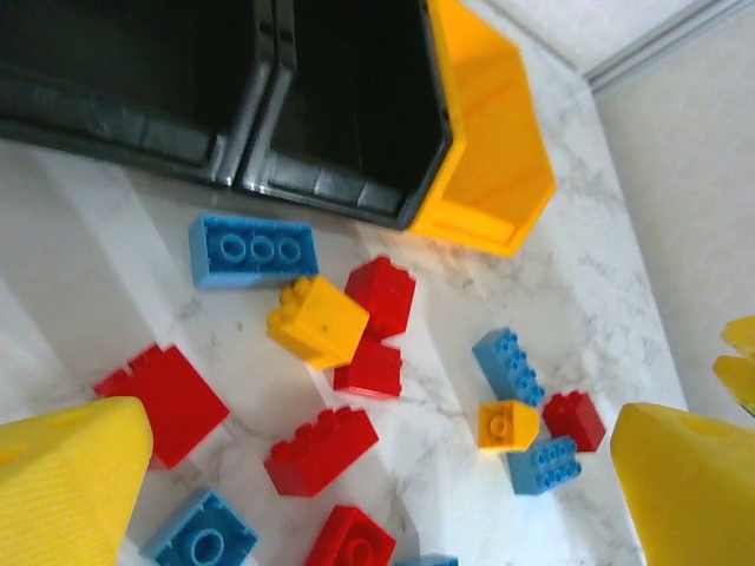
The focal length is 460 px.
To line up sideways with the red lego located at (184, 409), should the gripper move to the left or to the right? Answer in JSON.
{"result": "left"}

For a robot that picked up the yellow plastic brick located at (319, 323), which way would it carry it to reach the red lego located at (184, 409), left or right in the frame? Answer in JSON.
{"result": "left"}

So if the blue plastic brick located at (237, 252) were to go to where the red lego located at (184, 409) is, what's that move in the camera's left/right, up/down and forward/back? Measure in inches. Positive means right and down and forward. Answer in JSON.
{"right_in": -0.2, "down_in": 2.6, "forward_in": -2.0}

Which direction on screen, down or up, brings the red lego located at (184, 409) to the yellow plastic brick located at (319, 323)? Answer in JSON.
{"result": "up"}

